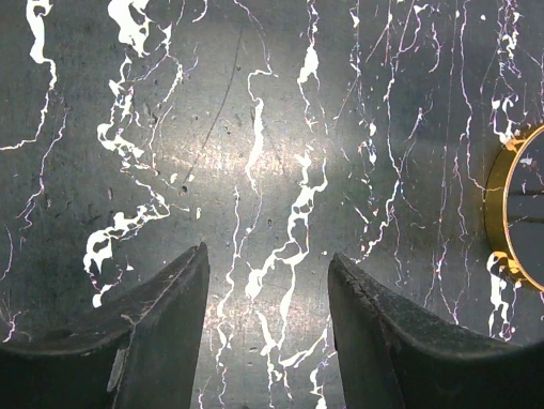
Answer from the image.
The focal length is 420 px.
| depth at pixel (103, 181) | 26 cm. |
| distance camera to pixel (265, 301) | 30 cm. |
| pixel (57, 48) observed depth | 25 cm. |
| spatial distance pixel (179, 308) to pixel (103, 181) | 19 cm. |
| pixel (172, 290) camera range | 10 cm. |
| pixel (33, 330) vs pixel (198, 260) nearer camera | Pixel (198, 260). |
